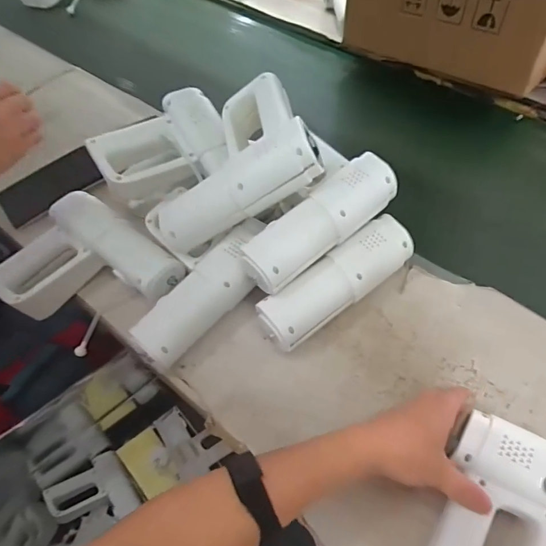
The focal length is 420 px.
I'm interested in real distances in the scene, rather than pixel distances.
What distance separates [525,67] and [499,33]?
2.63 inches

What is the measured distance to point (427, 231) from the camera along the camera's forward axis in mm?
803

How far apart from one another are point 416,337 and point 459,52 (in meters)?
0.523

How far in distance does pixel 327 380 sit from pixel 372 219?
21.0 cm

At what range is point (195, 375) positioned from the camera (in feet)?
1.633

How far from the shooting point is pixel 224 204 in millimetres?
559

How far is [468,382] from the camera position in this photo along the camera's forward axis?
46.1 cm

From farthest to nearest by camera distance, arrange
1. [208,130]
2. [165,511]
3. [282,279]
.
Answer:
[208,130] > [282,279] > [165,511]

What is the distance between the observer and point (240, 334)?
20.78 inches

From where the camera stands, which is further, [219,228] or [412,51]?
[412,51]

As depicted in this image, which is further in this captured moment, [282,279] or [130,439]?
[130,439]

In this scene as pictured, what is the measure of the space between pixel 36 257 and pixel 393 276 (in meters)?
0.490

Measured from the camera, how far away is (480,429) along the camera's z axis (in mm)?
380

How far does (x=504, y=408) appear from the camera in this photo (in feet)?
1.444

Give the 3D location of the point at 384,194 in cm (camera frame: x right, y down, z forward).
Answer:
(13.9, -9.5, 51.6)

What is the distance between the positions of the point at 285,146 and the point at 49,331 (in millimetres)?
646

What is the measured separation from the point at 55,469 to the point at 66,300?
63.7cm

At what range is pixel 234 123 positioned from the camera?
22.72 inches

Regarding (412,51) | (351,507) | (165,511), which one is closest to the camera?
(165,511)

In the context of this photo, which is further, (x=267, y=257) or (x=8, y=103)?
(x=8, y=103)

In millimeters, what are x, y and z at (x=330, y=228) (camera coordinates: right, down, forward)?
(67, -50, 486)

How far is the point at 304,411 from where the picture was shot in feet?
1.536

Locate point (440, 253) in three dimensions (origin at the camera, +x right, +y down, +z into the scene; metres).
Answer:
(0.331, -0.038, 0.810)
